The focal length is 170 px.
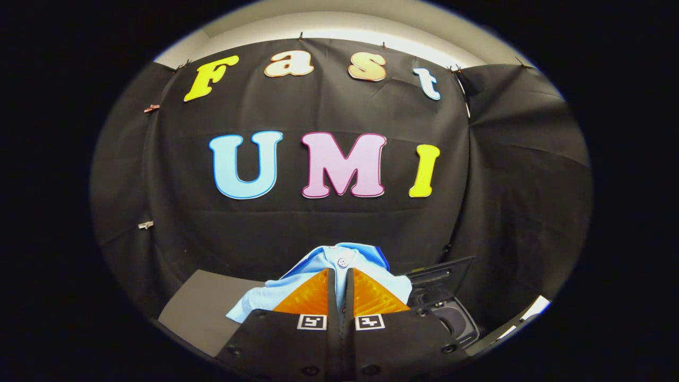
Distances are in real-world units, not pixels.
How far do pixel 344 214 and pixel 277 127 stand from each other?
0.53 meters

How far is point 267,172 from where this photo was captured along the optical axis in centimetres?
65.2

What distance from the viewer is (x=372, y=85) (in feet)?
2.15

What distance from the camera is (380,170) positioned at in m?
0.75

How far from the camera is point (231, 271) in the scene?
69.7 centimetres

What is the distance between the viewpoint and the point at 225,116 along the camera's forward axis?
1.775 ft

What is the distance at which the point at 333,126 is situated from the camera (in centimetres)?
67.2

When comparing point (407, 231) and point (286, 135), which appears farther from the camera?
point (407, 231)

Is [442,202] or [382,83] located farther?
[442,202]

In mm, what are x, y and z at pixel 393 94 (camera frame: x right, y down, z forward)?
(246, -566, 682)

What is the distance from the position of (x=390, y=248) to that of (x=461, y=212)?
1.792 feet

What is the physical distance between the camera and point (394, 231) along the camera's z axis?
2.749 ft

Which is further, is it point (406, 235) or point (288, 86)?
point (406, 235)

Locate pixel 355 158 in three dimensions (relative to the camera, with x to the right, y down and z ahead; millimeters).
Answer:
(46, -173, 718)

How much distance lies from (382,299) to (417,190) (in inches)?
32.00

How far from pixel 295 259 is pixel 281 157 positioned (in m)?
0.55

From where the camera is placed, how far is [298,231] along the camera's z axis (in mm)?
738
